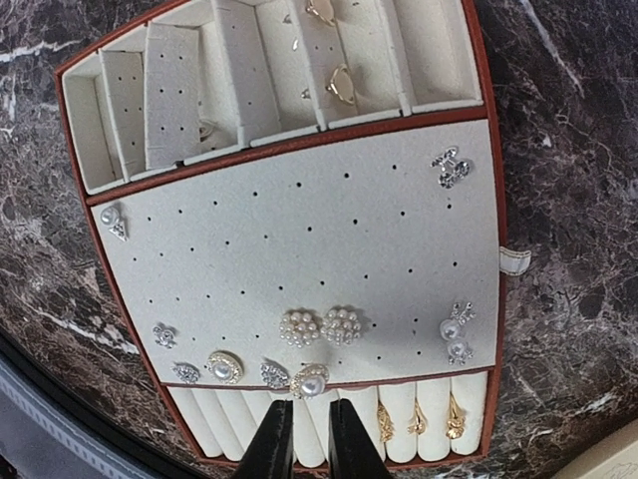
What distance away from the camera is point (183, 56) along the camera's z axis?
108 mm

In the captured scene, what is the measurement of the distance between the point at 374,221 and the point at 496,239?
0.040m

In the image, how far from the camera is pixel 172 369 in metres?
0.136

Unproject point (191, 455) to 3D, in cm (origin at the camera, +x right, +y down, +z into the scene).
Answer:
(-8.4, 15.3, 20.1)

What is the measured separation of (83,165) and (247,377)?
4.35 inches

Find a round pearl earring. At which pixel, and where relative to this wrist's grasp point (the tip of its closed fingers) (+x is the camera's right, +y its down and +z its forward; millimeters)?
(310, 379), offset (0, -5, 17)

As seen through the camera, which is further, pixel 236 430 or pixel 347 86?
pixel 236 430

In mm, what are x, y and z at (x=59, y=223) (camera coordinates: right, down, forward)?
(-139, -10, 155)

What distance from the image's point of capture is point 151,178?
0.364 feet

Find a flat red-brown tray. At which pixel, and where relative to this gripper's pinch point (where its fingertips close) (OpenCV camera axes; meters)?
(495, 250), offset (0.058, -0.049, 0.003)

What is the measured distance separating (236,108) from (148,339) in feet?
0.344

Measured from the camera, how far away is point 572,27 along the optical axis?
0.086 meters

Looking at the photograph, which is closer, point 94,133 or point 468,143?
point 468,143

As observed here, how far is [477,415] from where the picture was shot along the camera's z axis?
0.399 feet

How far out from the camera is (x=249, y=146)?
0.103 metres

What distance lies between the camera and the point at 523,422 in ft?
0.476

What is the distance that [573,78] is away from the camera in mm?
93

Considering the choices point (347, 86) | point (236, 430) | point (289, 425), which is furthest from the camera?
point (236, 430)

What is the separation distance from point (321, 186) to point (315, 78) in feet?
0.108
